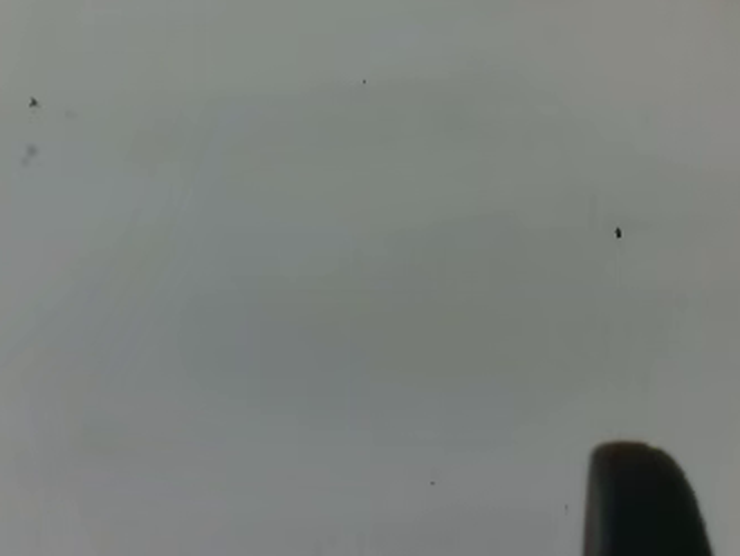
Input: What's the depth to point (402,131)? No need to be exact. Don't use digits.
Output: Forty-nine centimetres.
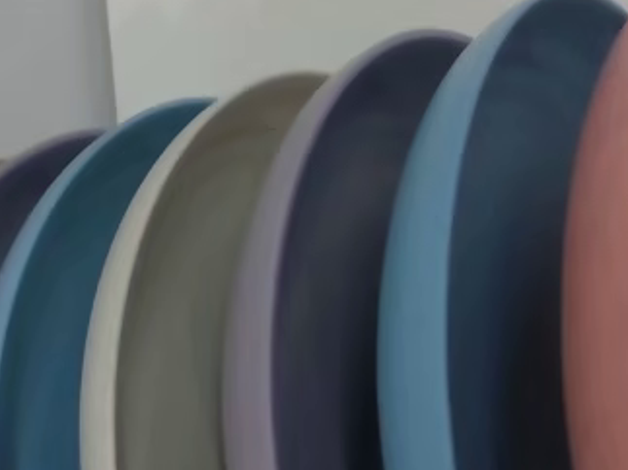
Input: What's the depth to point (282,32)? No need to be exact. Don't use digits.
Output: Forty-six centimetres.
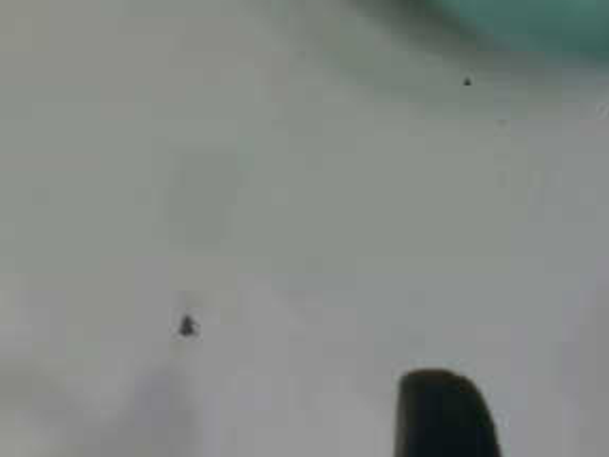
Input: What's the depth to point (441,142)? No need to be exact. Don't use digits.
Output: Thirty-five centimetres.
